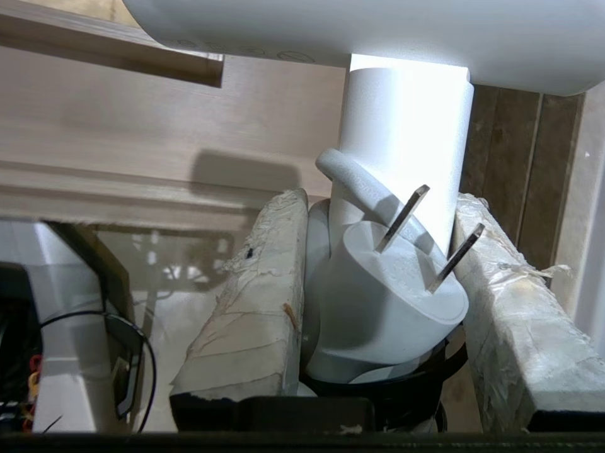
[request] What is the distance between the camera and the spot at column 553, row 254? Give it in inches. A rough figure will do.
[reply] 16 in
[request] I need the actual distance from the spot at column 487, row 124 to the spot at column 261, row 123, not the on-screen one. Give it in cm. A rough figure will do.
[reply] 33 cm
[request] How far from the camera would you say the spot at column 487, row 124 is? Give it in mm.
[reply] 535 mm
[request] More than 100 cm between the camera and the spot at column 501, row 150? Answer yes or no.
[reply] no
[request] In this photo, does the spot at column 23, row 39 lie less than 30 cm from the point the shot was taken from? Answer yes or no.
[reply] no
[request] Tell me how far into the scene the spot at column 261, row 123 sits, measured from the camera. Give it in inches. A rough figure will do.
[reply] 25 in
